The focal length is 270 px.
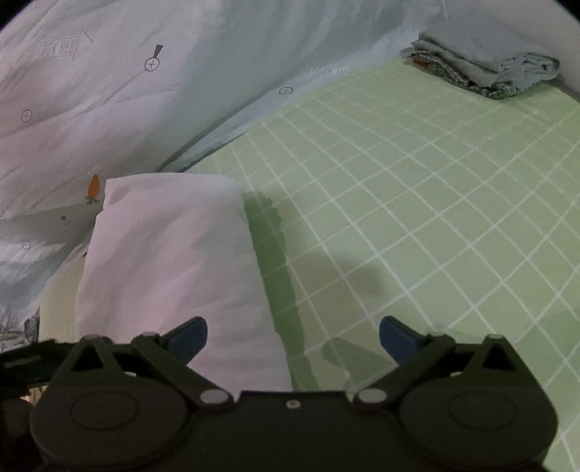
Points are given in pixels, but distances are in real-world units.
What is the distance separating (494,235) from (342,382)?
196 mm

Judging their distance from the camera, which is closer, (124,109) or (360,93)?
(124,109)

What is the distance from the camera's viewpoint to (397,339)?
0.347 ft

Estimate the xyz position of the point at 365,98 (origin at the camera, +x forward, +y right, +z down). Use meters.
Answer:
(0.432, 0.131, -0.286)

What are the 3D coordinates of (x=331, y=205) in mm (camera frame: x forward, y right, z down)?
(315, 43, -55)

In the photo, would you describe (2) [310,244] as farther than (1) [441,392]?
Yes

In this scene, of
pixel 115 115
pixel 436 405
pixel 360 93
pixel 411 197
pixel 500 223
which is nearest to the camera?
pixel 436 405

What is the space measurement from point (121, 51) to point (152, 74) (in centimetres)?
8.0

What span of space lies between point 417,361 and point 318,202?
0.899 ft

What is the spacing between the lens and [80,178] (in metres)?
0.41

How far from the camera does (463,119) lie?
313 mm

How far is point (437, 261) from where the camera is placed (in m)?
0.22

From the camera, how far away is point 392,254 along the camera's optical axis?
245mm

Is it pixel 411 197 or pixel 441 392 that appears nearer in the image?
pixel 441 392

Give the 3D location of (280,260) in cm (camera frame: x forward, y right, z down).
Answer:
(29.3, -1.6, 0.8)

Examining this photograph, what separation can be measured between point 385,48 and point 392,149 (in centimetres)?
37.6

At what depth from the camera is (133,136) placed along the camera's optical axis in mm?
412

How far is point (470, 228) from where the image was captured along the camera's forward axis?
22.6 cm

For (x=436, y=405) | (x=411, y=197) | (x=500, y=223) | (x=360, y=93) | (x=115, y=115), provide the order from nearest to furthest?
(x=436, y=405), (x=500, y=223), (x=411, y=197), (x=115, y=115), (x=360, y=93)

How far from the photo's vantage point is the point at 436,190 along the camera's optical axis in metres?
0.27

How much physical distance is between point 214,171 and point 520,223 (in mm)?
475

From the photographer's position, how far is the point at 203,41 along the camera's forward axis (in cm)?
34.4

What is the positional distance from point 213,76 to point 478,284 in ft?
1.68
